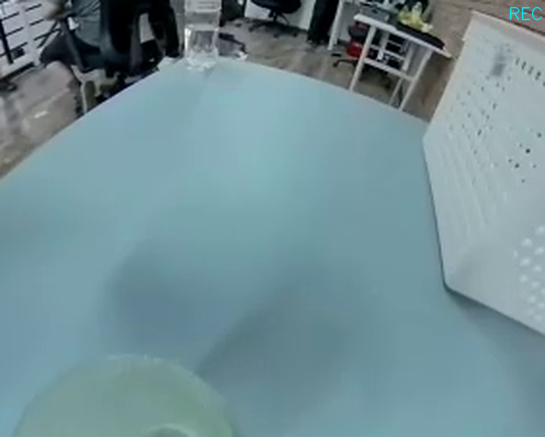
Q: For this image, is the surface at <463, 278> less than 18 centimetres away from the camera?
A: No.
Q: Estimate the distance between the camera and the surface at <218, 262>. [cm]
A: 23.2 centimetres.
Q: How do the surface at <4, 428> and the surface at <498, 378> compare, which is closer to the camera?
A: The surface at <4, 428>.
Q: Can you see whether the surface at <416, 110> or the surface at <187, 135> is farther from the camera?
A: The surface at <416, 110>.
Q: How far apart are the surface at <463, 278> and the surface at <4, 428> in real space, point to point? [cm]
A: 38.5 centimetres.
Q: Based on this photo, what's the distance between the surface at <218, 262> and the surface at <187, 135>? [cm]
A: 20.1 centimetres.
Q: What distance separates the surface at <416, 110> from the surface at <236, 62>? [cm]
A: 175.1 centimetres.
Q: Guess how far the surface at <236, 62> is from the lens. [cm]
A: 58.7 centimetres.
